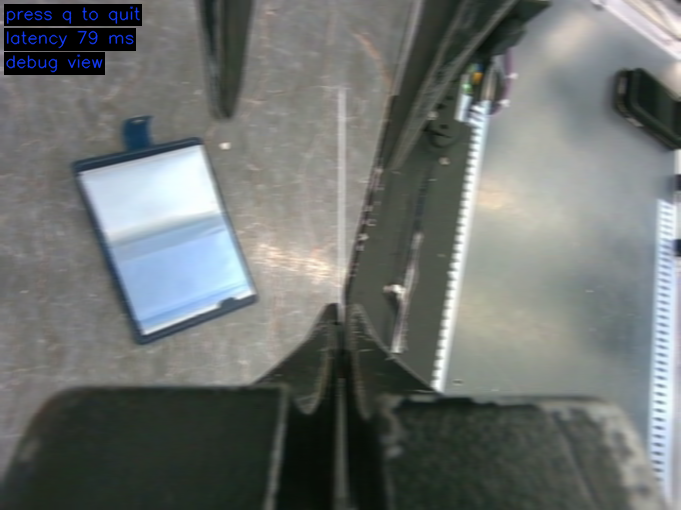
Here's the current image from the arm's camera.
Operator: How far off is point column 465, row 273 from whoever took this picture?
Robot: Approximately 472 mm.
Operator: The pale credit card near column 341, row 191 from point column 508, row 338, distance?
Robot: The distance is about 257 mm.
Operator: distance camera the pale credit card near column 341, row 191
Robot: Approximately 430 mm.
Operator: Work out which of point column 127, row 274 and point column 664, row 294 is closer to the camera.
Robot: Point column 127, row 274, I think.
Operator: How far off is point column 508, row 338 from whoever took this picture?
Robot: 482 mm, roughly.
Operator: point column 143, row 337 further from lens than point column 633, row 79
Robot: No
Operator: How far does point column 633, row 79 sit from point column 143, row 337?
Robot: Roughly 748 mm.
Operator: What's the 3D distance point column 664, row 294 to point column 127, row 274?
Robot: Looks like 704 mm.
